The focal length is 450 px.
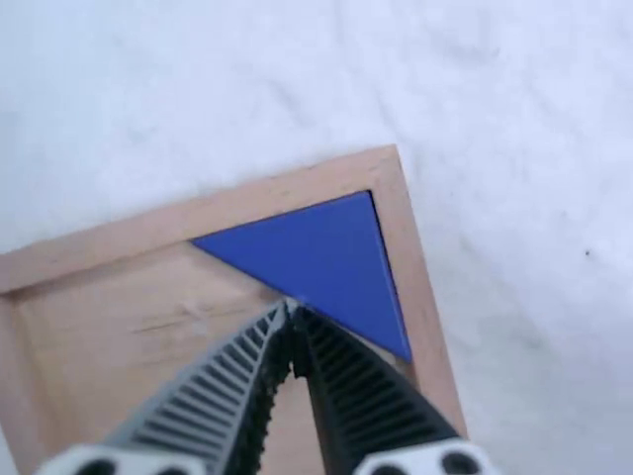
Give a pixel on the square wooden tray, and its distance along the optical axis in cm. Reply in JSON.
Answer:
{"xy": [298, 187], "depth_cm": 12.3}

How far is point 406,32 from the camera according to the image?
0.122 metres

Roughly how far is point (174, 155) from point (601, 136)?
0.389 feet

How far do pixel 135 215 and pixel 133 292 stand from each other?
21 mm

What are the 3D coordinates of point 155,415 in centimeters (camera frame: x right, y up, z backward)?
(-3.1, -3.4, -8.6)

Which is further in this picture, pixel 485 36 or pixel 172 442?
pixel 485 36

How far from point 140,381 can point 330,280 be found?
6.1cm

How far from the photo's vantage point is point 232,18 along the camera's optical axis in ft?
0.395

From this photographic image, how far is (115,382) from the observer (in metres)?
0.127

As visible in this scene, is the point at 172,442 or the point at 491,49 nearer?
the point at 172,442

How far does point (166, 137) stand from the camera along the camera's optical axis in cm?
12.2

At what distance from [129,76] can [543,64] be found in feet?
0.371

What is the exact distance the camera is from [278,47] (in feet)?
0.398

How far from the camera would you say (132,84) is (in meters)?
0.121

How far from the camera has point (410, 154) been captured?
0.124 meters

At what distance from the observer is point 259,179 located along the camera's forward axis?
124mm

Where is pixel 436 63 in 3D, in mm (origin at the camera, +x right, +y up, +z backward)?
(33, 48, -123)
